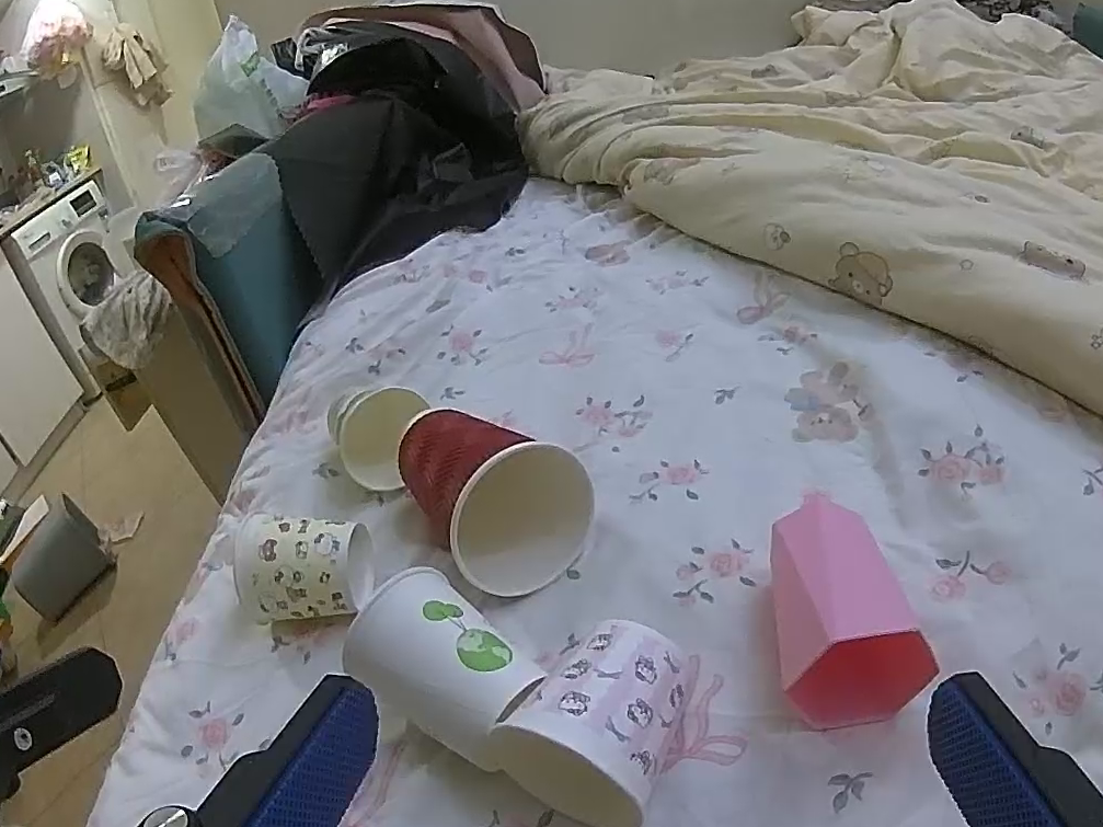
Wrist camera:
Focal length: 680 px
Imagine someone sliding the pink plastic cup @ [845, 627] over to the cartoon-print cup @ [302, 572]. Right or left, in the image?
left

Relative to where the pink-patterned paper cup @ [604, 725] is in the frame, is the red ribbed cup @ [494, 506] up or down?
up

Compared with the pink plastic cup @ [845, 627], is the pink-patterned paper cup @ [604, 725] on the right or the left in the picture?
left

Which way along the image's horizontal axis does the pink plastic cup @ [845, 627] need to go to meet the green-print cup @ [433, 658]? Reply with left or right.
left

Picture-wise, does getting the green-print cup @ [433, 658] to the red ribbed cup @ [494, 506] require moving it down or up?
up

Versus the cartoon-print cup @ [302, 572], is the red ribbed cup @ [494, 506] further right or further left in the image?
right

